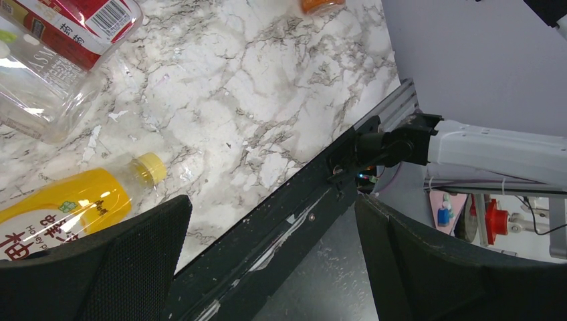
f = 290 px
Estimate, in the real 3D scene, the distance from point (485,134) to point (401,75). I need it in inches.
15.2 inches

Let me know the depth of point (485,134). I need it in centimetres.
40.7 centimetres

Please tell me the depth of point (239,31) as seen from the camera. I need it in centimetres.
37.7 centimetres

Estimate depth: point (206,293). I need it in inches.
13.6 inches

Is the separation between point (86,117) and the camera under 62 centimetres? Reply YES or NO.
YES

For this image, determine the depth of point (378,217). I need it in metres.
0.115 metres

